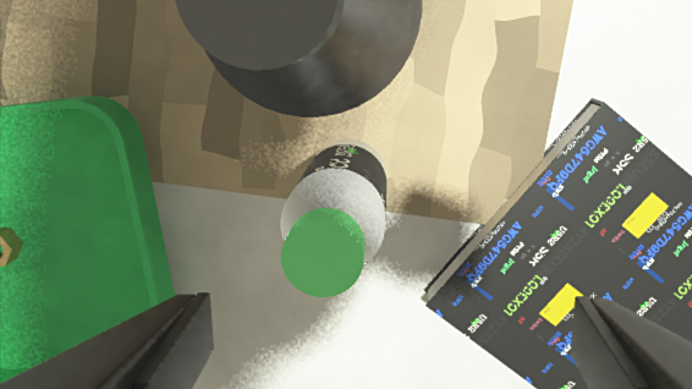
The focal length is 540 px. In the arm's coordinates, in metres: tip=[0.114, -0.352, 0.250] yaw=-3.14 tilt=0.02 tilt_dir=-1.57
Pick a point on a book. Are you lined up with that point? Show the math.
Book: at (619, 251)
Where the gripper would land: (393, 127)
Error right in the picture ≈ 0.123 m
Error up in the picture ≈ -0.063 m
Picture right, in the arm's axes = (cos(yaw), sin(yaw)) = (cos(-3.14), sin(-3.14)) = (-1.000, -0.002)
Picture up, in the arm's axes = (-sin(yaw), cos(yaw)) = (0.002, -1.000)
Move = error right * picture right + error up * picture up = 0.123 * (-1.000, -0.002) + (-0.063) * (0.002, -1.000) = (-0.123, 0.063) m
Goal = tip + move = (0.114, -0.352) + (-0.123, 0.063) = (-0.009, -0.289) m
Distance to move = sqrt((-0.123)^2 + 0.063^2) = 0.138 m
Lined up (within 0.02 m)? 0.138 >= 0.02, so no
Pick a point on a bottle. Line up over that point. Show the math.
Bottle: at (334, 218)
Where the gripper would land: (393, 127)
Error right in the picture ≈ -0.021 m
Error up in the picture ≈ -0.014 m
Picture right, in the arm's axes = (cos(yaw), sin(yaw)) = (cos(-3.14), sin(-3.14)) = (-1.000, -0.002)
Picture up, in the arm's axes = (-sin(yaw), cos(yaw)) = (0.002, -1.000)
Move = error right * picture right + error up * picture up = -0.021 * (-1.000, -0.002) + (-0.014) * (0.002, -1.000) = (0.021, 0.014) m
Goal = tip + move = (0.114, -0.352) + (0.021, 0.014) = (0.135, -0.338) m
Distance to move = sqrt(0.021^2 + 0.014^2) = 0.025 m
Lined up already (within 0.02 m)? 0.025 >= 0.02, so no
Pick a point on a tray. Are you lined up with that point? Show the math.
Tray: at (75, 226)
Where the gripper would land: (393, 127)
Error right in the picture ≈ -0.181 m
Error up in the picture ≈ -0.059 m
Picture right, in the arm's axes = (cos(yaw), sin(yaw)) = (cos(-3.14), sin(-3.14)) = (-1.000, -0.002)
Picture up, in the arm's axes = (-sin(yaw), cos(yaw)) = (0.002, -1.000)
Move = error right * picture right + error up * picture up = -0.181 * (-1.000, -0.002) + (-0.059) * (0.002, -1.000) = (0.181, 0.059) m
Goal = tip + move = (0.114, -0.352) + (0.181, 0.059) = (0.295, -0.293) m
Distance to move = sqrt(0.181^2 + 0.059^2) = 0.190 m
Lined up (within 0.02 m)? 0.190 >= 0.02, so no
